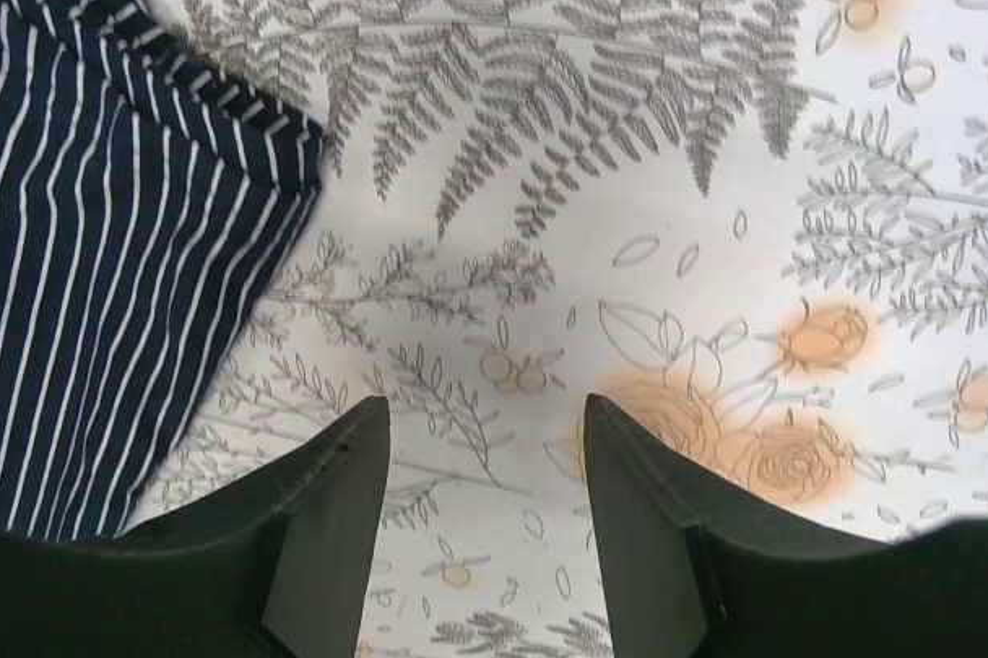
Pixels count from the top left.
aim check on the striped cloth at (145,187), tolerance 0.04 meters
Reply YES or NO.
NO
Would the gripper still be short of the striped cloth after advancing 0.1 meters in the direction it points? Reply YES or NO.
NO
